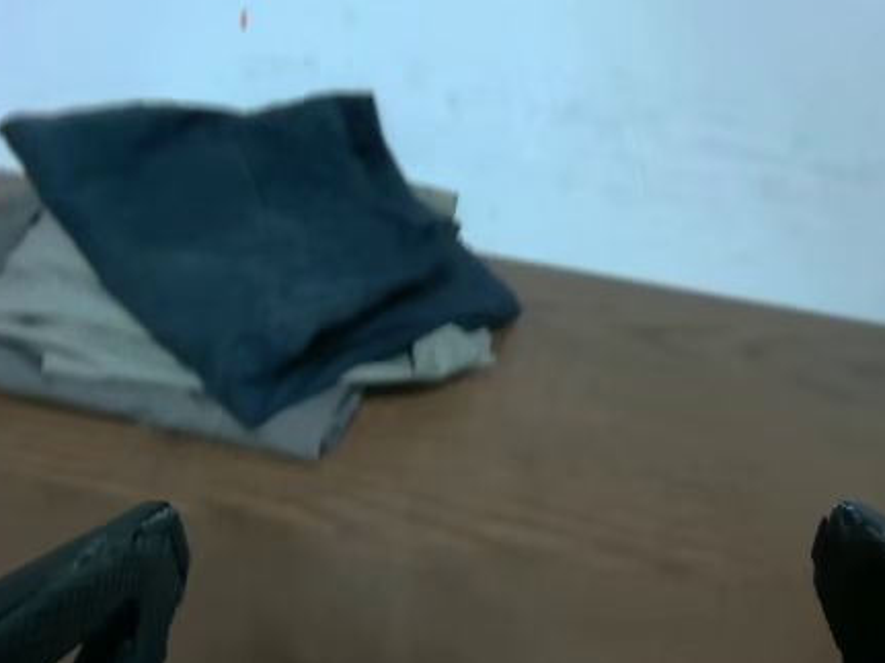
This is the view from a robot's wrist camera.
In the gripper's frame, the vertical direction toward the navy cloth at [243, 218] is down.
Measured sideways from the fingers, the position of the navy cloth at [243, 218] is 17.3 cm left.
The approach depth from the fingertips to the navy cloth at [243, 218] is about 34.7 cm.
